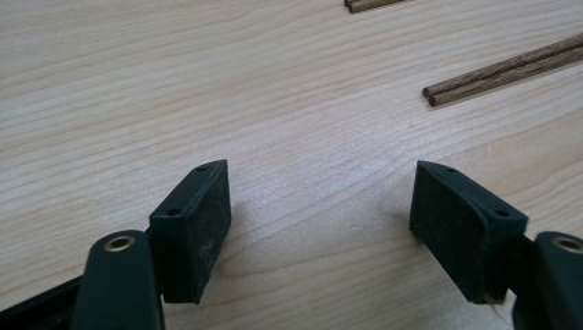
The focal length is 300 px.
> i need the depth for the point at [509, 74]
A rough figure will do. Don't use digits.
Six inches.
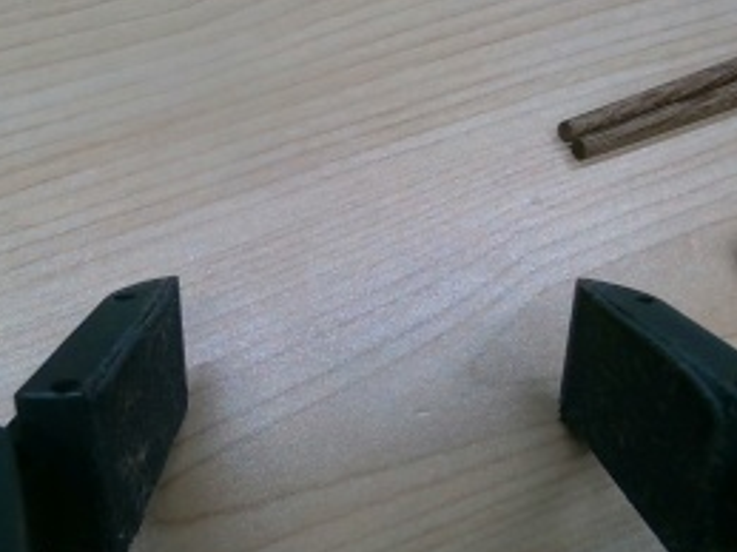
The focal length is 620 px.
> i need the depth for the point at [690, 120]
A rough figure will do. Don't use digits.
Six inches.
